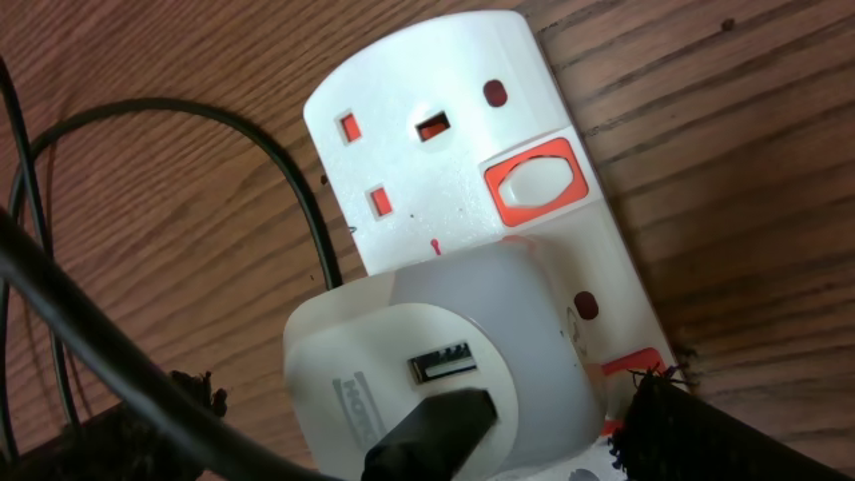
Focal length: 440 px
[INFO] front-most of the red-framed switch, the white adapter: The white adapter.
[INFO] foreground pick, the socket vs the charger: The charger.
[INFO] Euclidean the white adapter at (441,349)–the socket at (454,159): 2 in.
